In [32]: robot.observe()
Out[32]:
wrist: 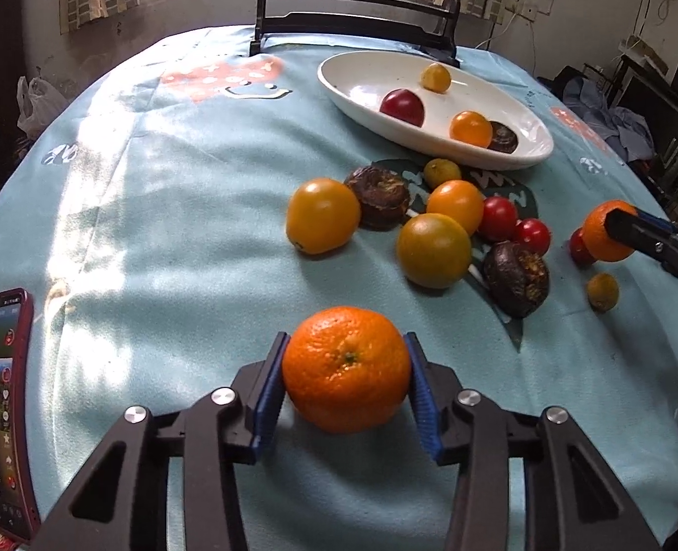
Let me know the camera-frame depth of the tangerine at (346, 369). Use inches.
3.6
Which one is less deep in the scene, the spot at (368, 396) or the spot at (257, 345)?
spot at (368, 396)
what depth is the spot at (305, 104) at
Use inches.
10.3
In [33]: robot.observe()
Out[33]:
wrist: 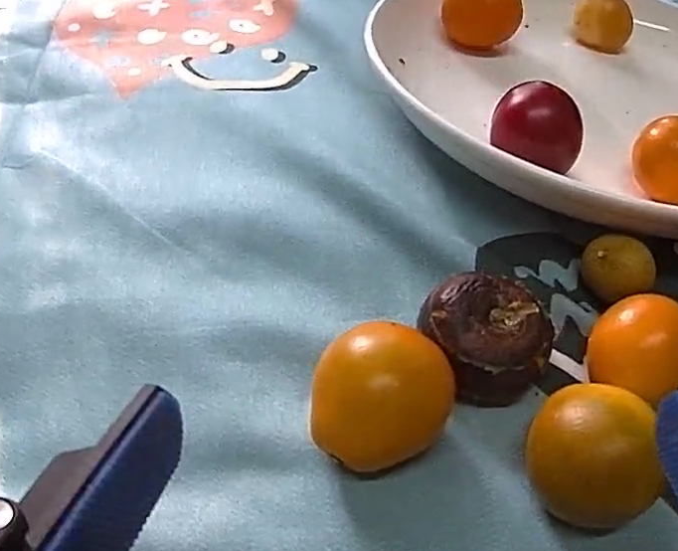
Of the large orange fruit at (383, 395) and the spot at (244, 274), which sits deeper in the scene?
spot at (244, 274)
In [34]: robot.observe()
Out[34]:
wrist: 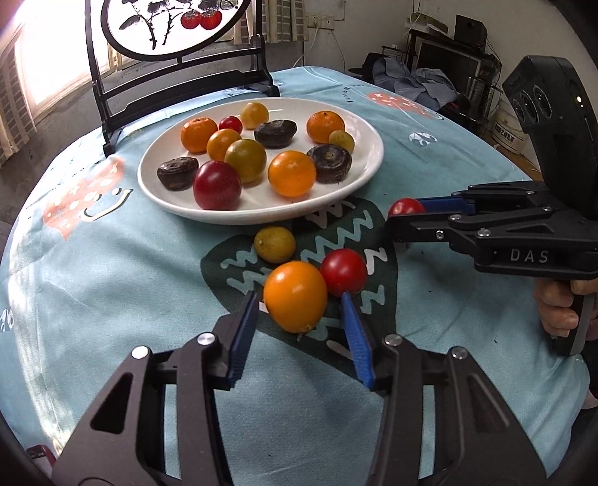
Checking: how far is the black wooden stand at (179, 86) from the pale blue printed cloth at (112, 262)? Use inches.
15.1
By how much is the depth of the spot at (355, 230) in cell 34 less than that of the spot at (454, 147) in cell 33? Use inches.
1.9
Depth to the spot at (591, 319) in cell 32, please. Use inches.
6.2
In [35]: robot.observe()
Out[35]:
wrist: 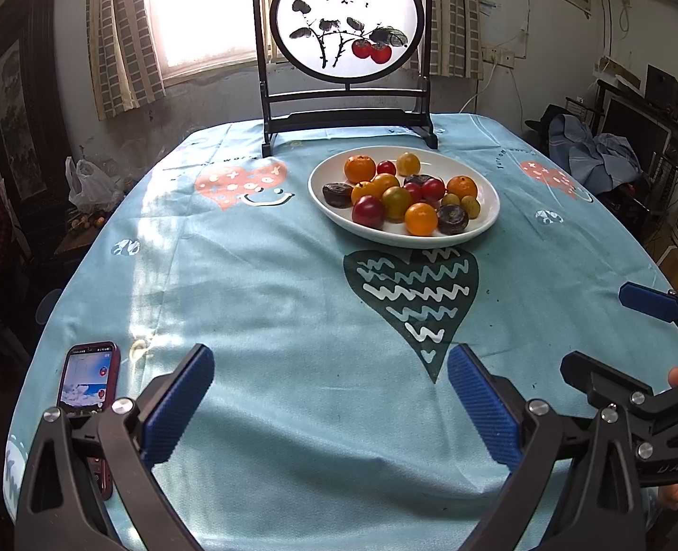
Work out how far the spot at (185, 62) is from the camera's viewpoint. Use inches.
33.2
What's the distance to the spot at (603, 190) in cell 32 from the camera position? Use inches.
10.0
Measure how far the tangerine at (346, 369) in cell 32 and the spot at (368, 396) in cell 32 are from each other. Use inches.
0.5
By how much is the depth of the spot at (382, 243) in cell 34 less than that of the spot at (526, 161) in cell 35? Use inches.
12.5
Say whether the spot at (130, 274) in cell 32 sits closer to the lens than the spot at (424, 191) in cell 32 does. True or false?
True.
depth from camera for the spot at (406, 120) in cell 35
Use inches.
22.2
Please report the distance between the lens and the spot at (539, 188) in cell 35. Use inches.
16.1
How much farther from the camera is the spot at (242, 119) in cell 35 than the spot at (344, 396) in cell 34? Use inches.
38.0
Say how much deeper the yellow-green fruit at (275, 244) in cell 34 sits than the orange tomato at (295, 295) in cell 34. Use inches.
1.3
